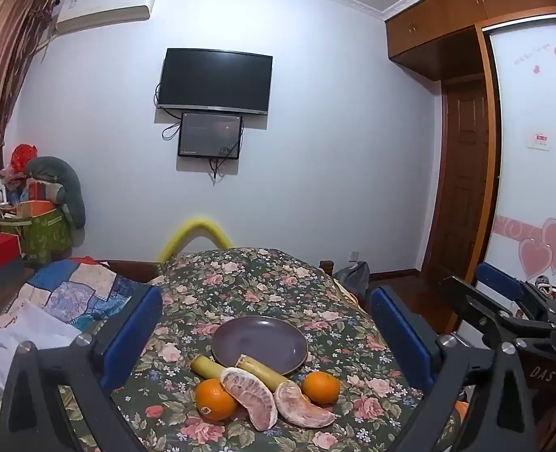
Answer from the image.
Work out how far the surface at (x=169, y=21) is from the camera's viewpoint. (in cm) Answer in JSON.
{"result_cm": 120}
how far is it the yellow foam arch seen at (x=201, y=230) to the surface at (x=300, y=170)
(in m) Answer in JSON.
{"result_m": 0.80}
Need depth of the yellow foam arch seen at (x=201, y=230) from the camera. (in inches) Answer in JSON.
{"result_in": 65}
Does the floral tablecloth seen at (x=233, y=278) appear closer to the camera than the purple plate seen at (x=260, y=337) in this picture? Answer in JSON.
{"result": false}
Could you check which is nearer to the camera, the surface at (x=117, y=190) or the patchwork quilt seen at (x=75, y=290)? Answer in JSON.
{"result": "patchwork quilt seen at (x=75, y=290)"}
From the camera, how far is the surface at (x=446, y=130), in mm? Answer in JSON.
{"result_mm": 1860}
